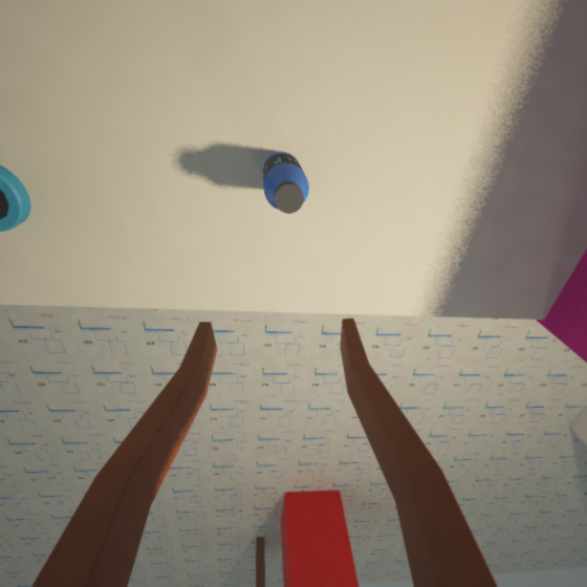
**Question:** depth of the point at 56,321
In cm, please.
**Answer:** 156.0 centimetres

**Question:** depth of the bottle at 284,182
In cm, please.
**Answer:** 33.6 centimetres

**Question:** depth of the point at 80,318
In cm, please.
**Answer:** 156.3 centimetres

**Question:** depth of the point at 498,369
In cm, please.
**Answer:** 200.5 centimetres

